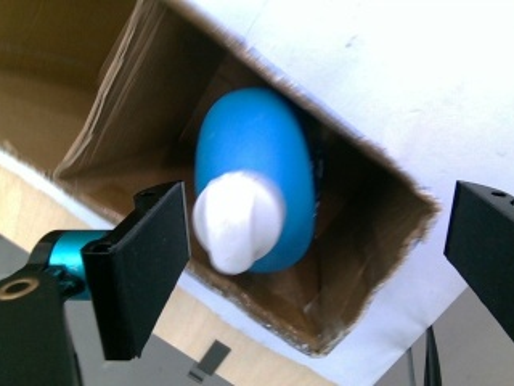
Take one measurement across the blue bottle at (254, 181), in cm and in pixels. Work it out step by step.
True span ≈ 4.9 cm
Edge pixels: (196, 181), (312, 181)
Apparent span = 312 - 196 = 116 px
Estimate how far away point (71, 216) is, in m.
0.365
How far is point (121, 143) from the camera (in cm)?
19.8
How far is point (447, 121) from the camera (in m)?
0.298
